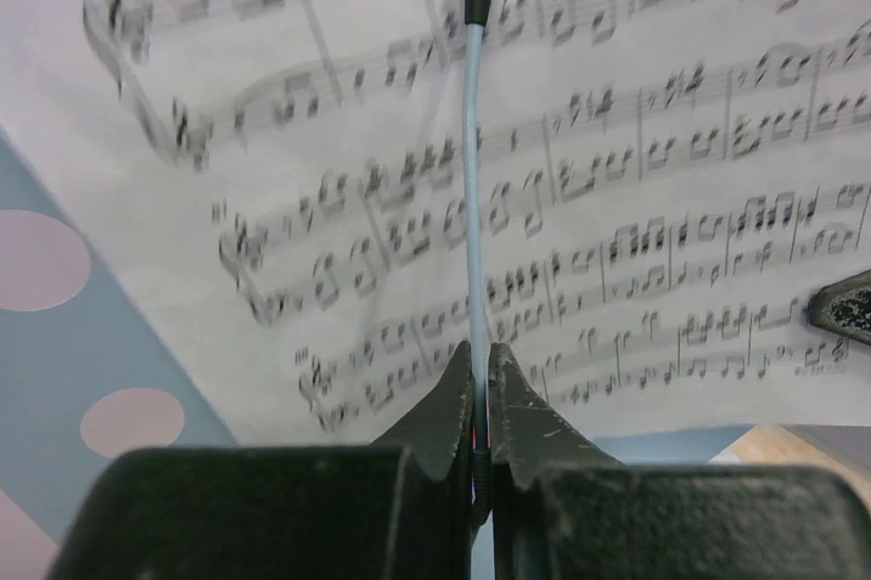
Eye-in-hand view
the page at (711, 127) lateral displacement from the fingertips - 0.065 metres to the right
the page at (711, 127) distance from lens - 0.151 metres
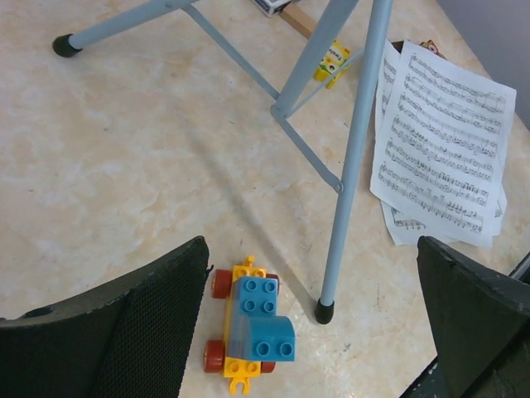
the tripod leg at (367, 79) lateral displacement from the fingertips - 0.039 metres to the right
the tripod leg at (367, 79) distance from lens - 0.257 metres
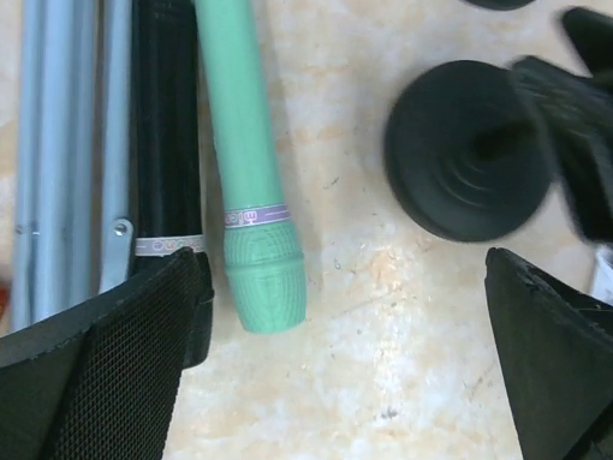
the green microphone lateral displacement from the fingertips - 0.044 metres to the left
the green microphone distance from lens - 0.280 metres
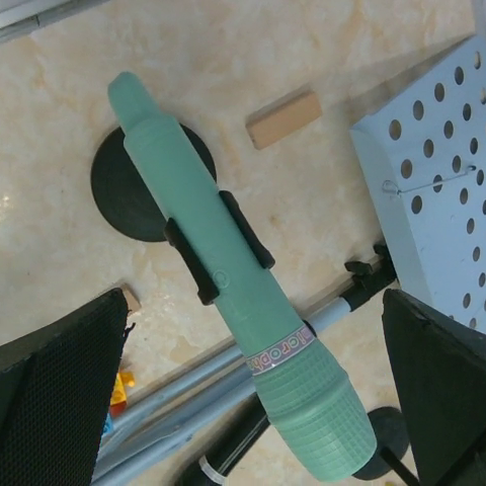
the mint-green microphone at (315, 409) lateral displacement from the fingertips - 0.027 metres to the right
the mint-green microphone distance from lens - 0.199 metres
